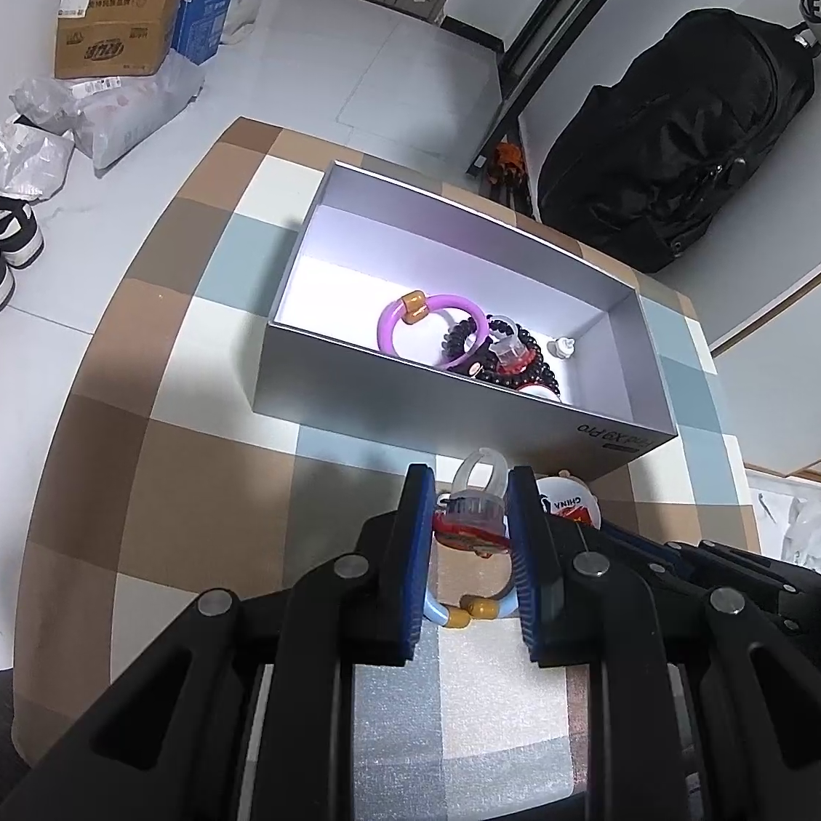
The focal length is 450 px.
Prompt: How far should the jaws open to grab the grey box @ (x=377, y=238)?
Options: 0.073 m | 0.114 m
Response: 0.114 m

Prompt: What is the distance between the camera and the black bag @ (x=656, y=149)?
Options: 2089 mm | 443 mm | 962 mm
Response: 443 mm

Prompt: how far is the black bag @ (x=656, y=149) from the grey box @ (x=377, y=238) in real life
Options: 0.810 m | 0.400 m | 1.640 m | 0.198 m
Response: 0.400 m

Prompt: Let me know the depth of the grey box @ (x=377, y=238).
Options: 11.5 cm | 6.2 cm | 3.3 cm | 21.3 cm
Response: 21.3 cm

